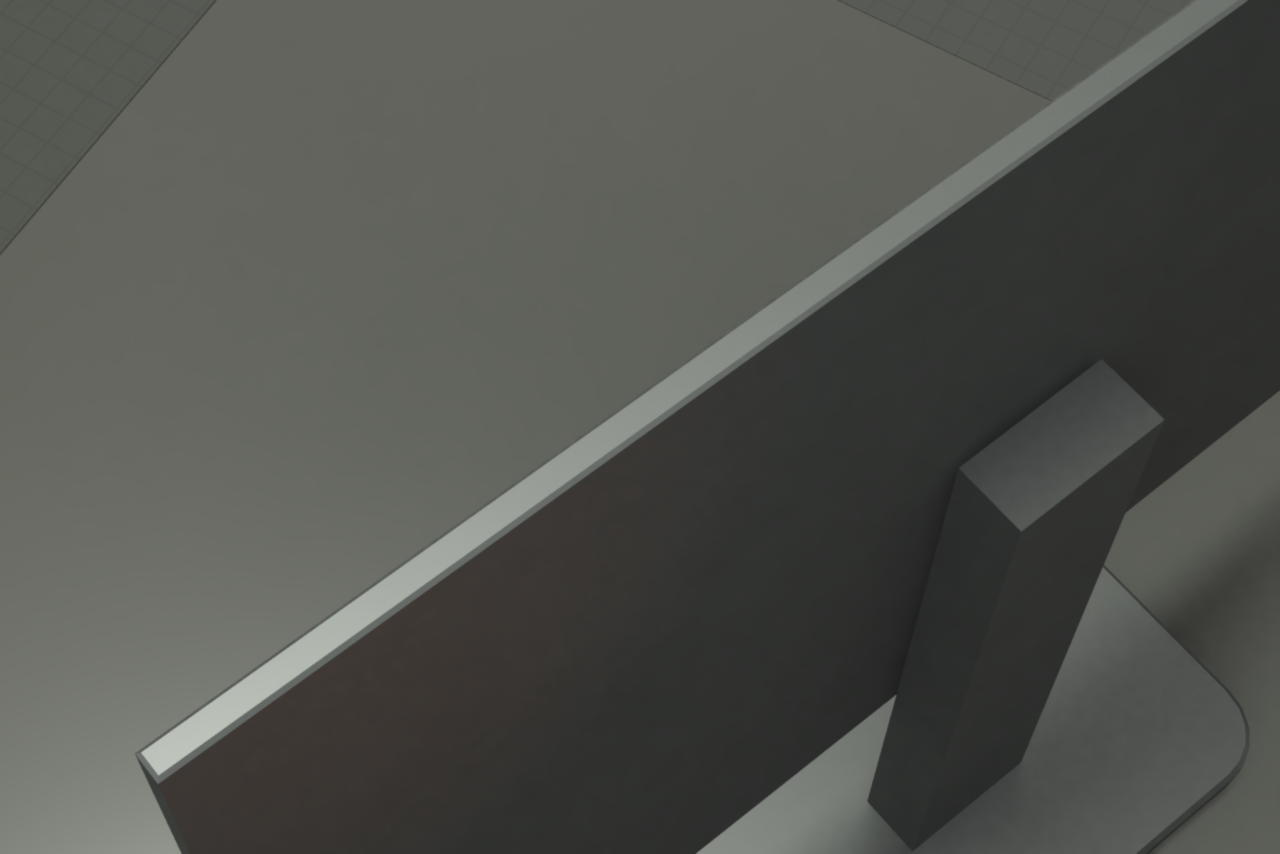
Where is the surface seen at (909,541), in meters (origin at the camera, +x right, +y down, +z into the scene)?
(0.077, 0.033, 0.709)

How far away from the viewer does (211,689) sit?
94.9cm

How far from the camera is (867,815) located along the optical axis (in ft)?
3.011

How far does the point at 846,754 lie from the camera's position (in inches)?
36.58

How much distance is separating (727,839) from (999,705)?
138 millimetres

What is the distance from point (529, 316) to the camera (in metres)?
1.029

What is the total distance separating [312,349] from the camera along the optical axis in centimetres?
102.0

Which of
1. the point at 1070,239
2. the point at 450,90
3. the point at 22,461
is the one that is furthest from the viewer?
the point at 450,90

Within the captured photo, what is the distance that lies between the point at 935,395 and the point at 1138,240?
7.2cm

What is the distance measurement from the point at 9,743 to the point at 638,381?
0.938 feet

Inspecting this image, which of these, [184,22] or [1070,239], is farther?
[184,22]

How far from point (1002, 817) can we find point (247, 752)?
0.480m

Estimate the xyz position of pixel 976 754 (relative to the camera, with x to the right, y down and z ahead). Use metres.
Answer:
(0.117, 0.113, 0.859)

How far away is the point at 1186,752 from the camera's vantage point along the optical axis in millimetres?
931

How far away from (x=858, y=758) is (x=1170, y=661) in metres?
0.128

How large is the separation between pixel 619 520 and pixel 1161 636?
0.465 m

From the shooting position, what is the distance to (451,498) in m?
0.989

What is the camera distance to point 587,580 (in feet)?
1.820

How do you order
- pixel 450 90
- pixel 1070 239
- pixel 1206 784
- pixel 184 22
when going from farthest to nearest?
pixel 184 22 → pixel 450 90 → pixel 1206 784 → pixel 1070 239

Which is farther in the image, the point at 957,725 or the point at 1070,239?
the point at 957,725

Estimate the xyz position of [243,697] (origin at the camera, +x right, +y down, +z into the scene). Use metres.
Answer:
(-0.077, 0.053, 0.485)

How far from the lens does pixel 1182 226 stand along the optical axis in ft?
2.180
